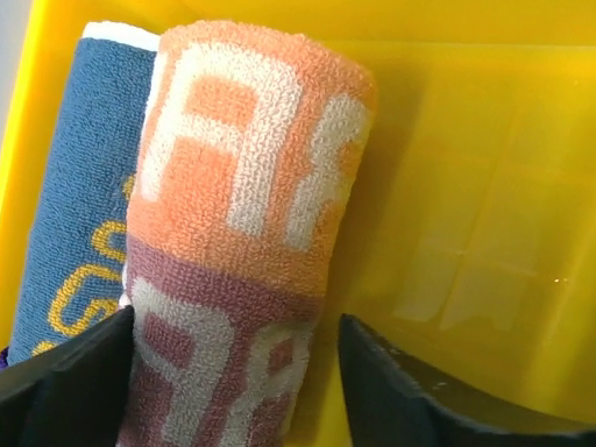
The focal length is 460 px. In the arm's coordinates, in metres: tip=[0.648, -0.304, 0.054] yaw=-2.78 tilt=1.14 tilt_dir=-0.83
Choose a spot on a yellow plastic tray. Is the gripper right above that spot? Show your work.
Yellow plastic tray: at (483, 254)
Where the gripper would land: (237, 323)
Gap right in the picture: about 0.069 m
Gap up in the picture: about 0.020 m
Picture right, in the arm's axes = (cos(yaw), sin(yaw)) = (cos(-2.78), sin(-2.78)) = (-0.935, -0.354)
Picture up, in the arm's axes = (-sin(yaw), cos(yaw)) = (0.354, -0.935)
Move = gap right * picture right + gap up * picture up = 0.069 * (-0.935, -0.354) + 0.020 * (0.354, -0.935) = (-0.057, -0.043) m
Goal = tip + move = (0.648, -0.304) + (-0.057, -0.043) = (0.591, -0.347) m
Length of the move = sqrt((-0.057)^2 + (-0.043)^2) = 0.071 m
Lined up (within 0.02 m)? 0.071 >= 0.02, so no
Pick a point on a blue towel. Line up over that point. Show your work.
Blue towel: at (72, 289)
Where the gripper would land: (237, 323)
Gap right in the picture: about -0.051 m
Gap up in the picture: about 0.011 m
Picture right, in the arm's axes = (cos(yaw), sin(yaw)) = (cos(-2.78), sin(-2.78)) = (-0.935, -0.354)
Picture up, in the arm's axes = (-sin(yaw), cos(yaw)) = (0.354, -0.935)
Move = gap right * picture right + gap up * picture up = -0.051 * (-0.935, -0.354) + 0.011 * (0.354, -0.935) = (0.052, 0.008) m
Goal = tip + move = (0.648, -0.304) + (0.052, 0.008) = (0.700, -0.296) m
Length of the move = sqrt(0.052^2 + 0.008^2) = 0.053 m
Lined up already (within 0.02 m)? 0.053 >= 0.02, so no
